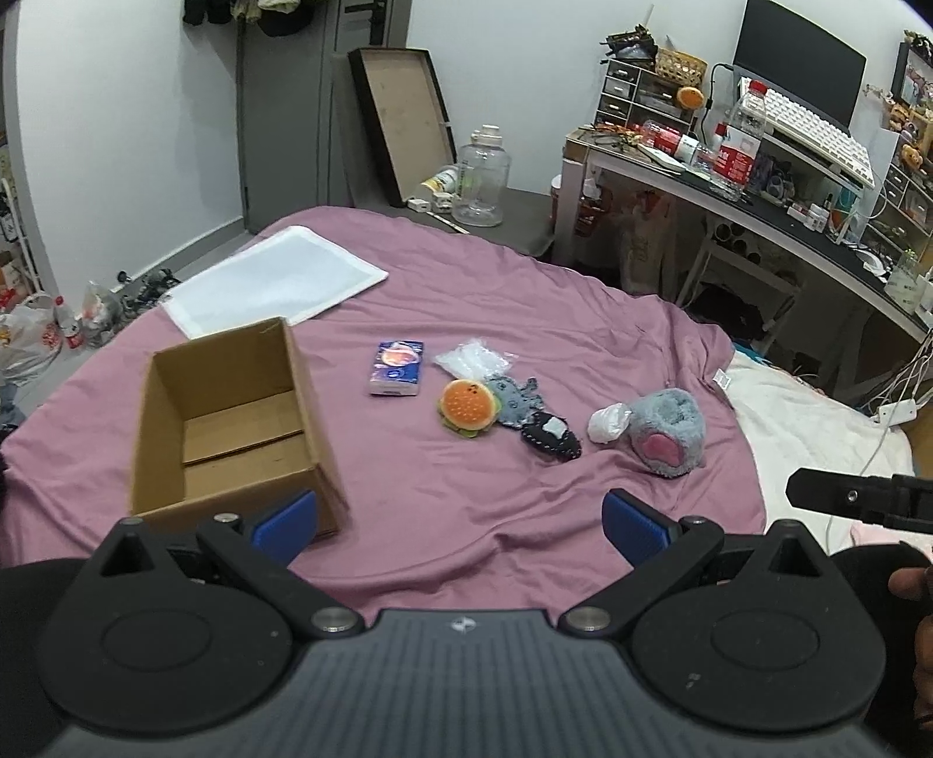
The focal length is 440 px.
Q1. hey, in this photo is the centre-frame burger plush on the left or right side of the box at (x=234, y=374)?
A1. right

Q2. Does the centre-frame burger plush have a width below 10 cm? Yes or no?
A2. Yes

